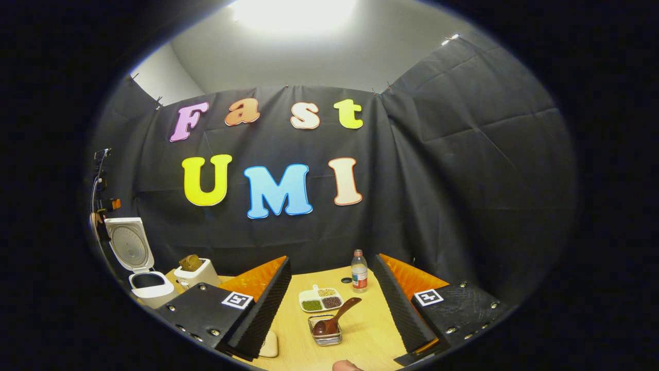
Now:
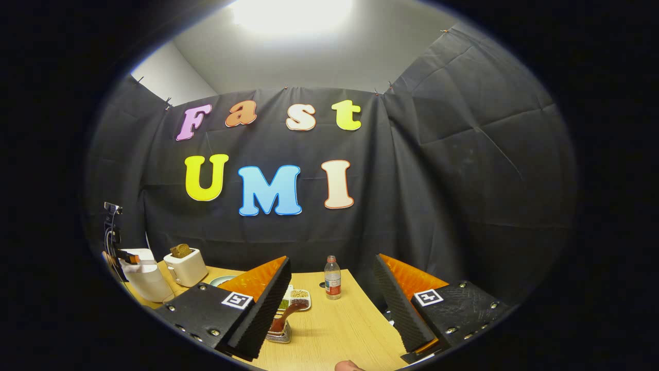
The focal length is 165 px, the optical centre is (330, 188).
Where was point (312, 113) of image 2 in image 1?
[315, 112]
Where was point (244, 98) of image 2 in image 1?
[244, 96]
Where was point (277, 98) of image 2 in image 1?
[279, 96]
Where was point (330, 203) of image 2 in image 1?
[340, 200]
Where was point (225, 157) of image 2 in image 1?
[228, 158]
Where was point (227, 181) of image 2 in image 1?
[232, 183]
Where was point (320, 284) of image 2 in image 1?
[342, 280]
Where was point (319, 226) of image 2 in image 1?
[331, 224]
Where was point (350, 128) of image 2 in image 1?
[353, 126]
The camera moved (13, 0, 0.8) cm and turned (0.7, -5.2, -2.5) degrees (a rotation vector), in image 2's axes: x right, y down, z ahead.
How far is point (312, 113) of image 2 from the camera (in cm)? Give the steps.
Match in image 1: (315, 112)
Lens distortion: too large to triangulate
Depth ≈ 95.8 cm
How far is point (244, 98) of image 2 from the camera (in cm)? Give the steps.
Match in image 1: (244, 96)
Lens distortion: too large to triangulate
Depth ≈ 88.9 cm
